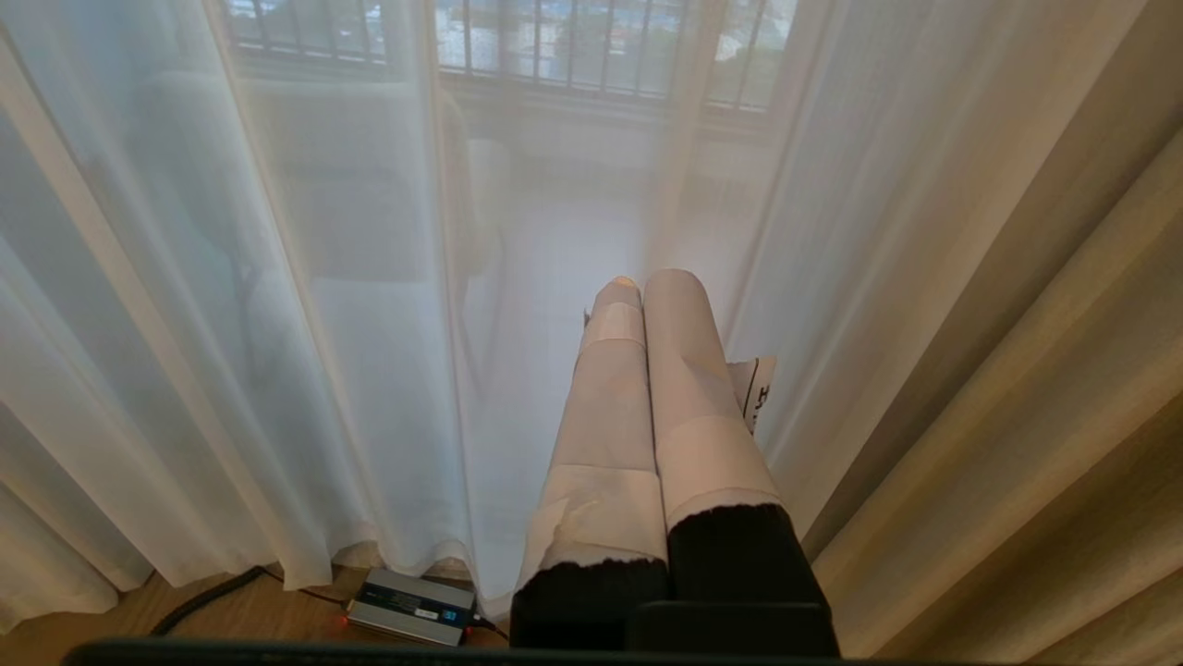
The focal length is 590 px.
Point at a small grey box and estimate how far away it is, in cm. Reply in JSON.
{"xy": [411, 605], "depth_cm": 110.3}
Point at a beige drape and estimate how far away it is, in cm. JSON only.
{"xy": [1064, 370], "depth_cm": 47.2}
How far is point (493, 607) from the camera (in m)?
1.104
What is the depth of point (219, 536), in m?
0.985
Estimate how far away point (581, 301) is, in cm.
64.0
